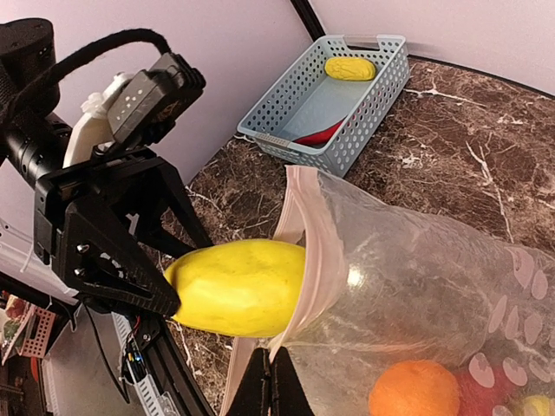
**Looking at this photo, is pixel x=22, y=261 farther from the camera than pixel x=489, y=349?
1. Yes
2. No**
1

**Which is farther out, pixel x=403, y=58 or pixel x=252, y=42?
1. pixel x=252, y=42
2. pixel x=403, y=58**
1

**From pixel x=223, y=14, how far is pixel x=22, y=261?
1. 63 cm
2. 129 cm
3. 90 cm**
1

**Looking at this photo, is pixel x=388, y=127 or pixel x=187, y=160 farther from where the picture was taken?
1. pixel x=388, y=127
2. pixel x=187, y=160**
2

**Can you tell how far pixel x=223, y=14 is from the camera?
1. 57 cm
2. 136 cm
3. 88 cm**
1

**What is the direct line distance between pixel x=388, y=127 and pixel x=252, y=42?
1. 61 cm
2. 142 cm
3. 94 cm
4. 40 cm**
4

